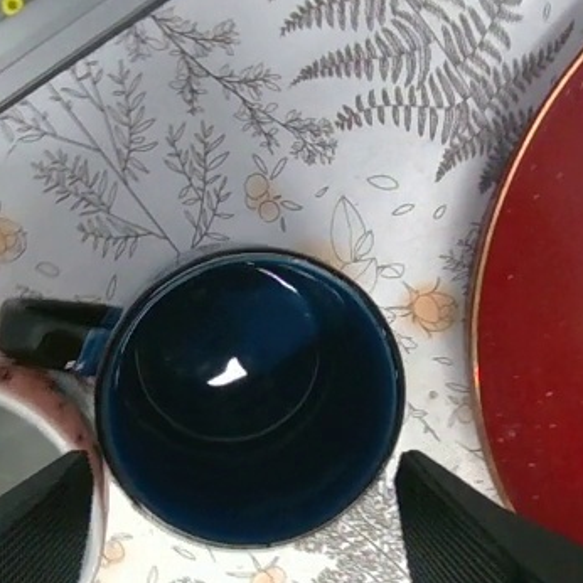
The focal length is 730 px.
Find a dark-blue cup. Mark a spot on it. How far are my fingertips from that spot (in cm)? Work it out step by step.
Where the fingertips would meet: at (247, 459), depth ~ 14.9 cm
Dark-blue cup: at (246, 364), depth ~ 28.4 cm
Forward = object depth - fingertip depth = 28.4 - 14.9 = 13.5 cm
Right of the fingertips ~ -0.2 cm
Down from the fingertips ~ -2.0 cm
Distance = sqrt(forward**2 + right**2 + down**2) = sqrt(13.5**2 + (-0.2)**2 + (-2.0)**2) = 13.6 cm
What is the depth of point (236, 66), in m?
0.265
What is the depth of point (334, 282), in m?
0.202
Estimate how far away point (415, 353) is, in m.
0.299
